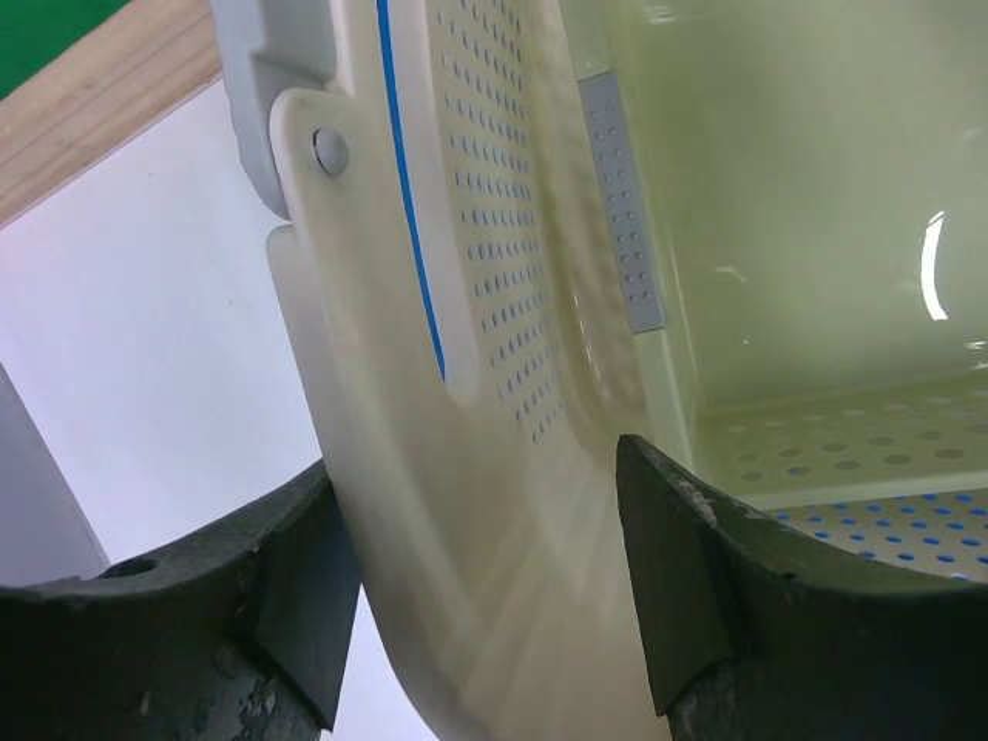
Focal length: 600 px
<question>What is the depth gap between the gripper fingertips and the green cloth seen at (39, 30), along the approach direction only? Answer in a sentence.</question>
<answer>Moving straight along its axis, the tool tip reaches the level of the green cloth seen at (39, 30) after 23.3 cm.</answer>
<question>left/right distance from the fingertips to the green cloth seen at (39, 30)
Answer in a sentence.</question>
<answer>The lateral shift required before the jaws line up with the green cloth seen at (39, 30) is 22.1 cm left.</answer>
